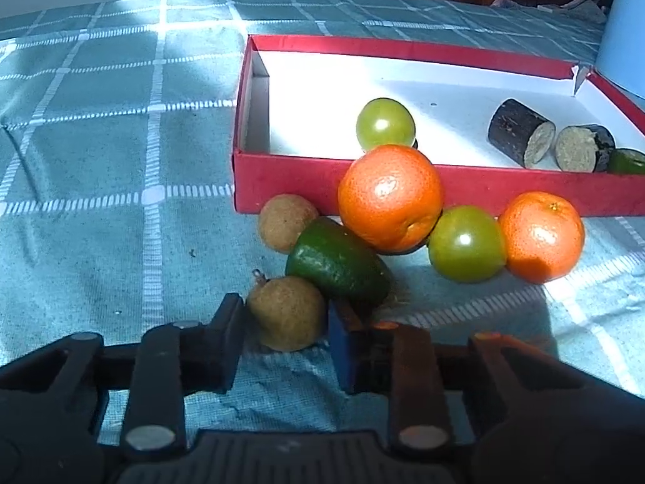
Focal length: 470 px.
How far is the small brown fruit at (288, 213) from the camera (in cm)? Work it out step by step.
Actual size ≈ 2.5 cm
Endpoints: (265, 243), (301, 197)
Size in the image = √((301 - 265)² + (243 - 197)²) = 58 px
Depth = focal length × actual size / size in the image = 470 × 2.5 / 58 = 20.3 cm
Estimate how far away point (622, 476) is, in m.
0.04
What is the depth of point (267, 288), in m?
0.16
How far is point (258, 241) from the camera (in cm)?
21.1
